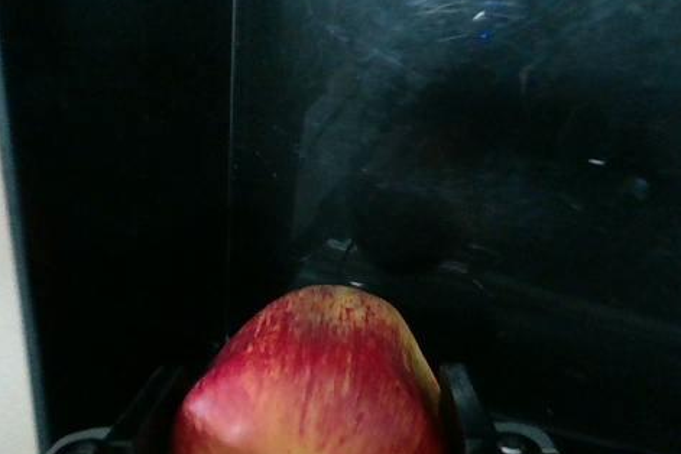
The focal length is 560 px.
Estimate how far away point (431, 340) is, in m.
0.227
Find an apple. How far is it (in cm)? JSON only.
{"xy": [311, 415], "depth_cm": 12.1}
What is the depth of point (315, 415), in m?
0.121
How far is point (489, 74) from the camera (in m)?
0.189
